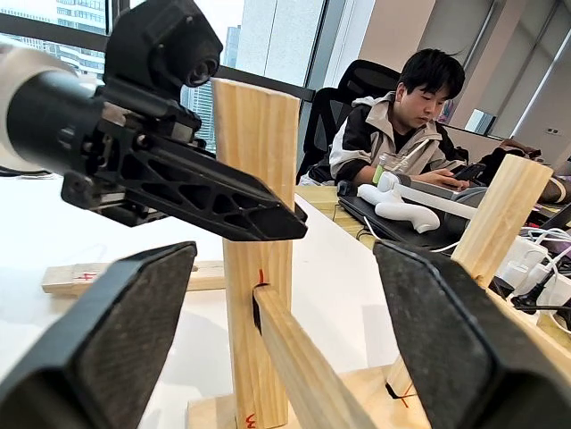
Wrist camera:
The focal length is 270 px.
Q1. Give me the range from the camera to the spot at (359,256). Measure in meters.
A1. 0.484 m from the camera.

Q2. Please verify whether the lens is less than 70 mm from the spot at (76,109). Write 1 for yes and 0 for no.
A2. 0

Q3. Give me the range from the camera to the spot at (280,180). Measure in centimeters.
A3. The depth is 12.2 cm.

